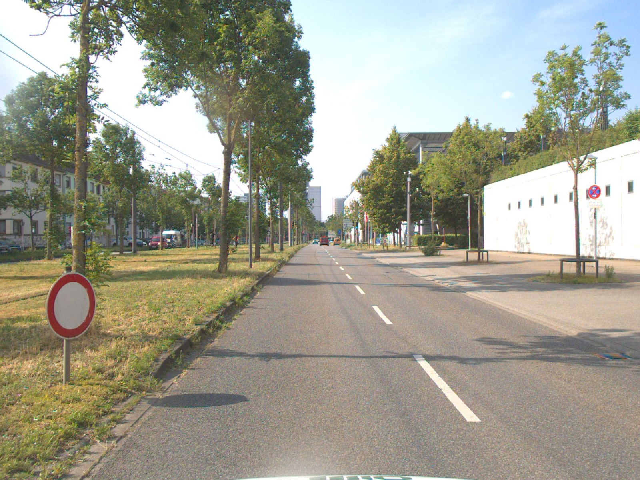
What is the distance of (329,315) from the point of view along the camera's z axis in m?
12.4

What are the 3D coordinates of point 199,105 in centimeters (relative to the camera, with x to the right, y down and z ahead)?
(-443, -472, 2372)

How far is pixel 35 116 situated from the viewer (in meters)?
32.6

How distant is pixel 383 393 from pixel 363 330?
167 inches

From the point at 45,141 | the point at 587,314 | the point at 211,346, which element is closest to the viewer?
the point at 211,346

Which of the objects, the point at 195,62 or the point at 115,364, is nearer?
the point at 115,364

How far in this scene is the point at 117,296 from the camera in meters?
14.1

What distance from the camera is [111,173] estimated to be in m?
44.9

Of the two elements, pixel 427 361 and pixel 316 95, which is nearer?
pixel 427 361

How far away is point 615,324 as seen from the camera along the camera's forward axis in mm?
11186

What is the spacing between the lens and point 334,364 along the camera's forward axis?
7706 mm

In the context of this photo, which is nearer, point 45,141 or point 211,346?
point 211,346

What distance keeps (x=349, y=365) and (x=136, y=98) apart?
1504 centimetres

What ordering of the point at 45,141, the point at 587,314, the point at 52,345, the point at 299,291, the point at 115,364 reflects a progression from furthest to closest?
1. the point at 45,141
2. the point at 299,291
3. the point at 587,314
4. the point at 52,345
5. the point at 115,364

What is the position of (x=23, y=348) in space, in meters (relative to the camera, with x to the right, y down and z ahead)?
(-3.48, 1.21, 7.62)

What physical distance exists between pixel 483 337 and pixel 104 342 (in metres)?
5.56

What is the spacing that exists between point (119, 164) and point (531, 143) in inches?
1597

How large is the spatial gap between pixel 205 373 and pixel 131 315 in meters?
4.33

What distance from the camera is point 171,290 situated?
597 inches

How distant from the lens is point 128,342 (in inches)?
310

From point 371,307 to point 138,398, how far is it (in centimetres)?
868

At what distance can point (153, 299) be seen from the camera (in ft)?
43.3

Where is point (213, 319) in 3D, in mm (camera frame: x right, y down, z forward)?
(-1710, 1229, 10435)
